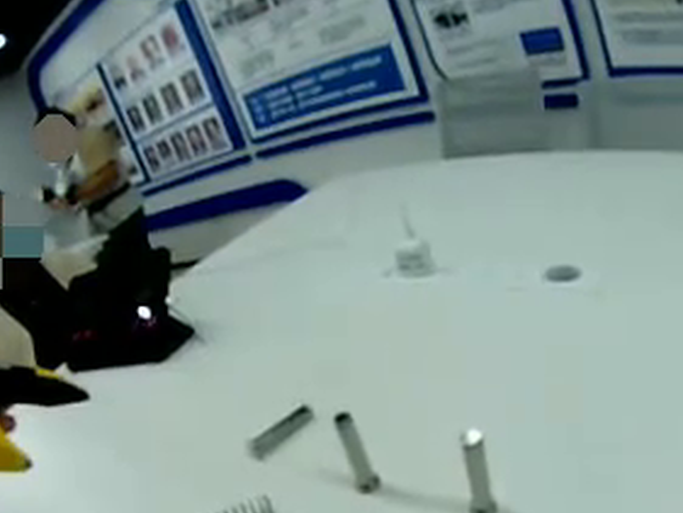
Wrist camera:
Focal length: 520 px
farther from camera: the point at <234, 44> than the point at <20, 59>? no
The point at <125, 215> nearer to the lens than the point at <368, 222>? no
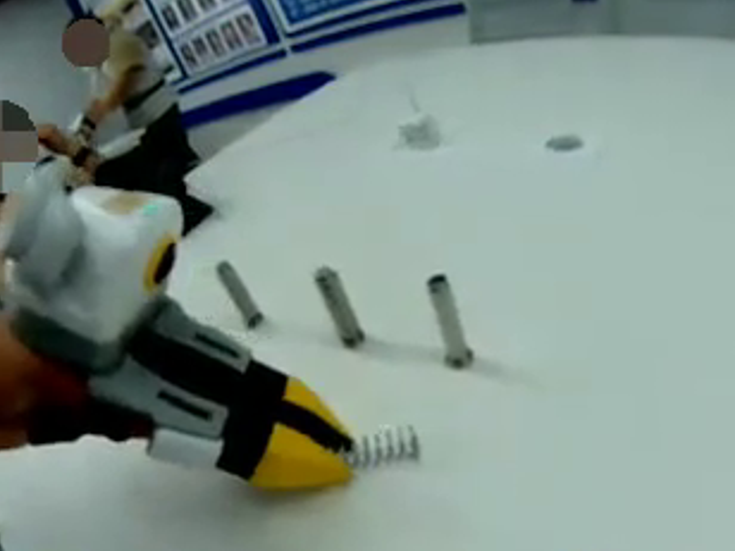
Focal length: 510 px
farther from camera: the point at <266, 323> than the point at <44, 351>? yes
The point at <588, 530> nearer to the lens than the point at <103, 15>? yes
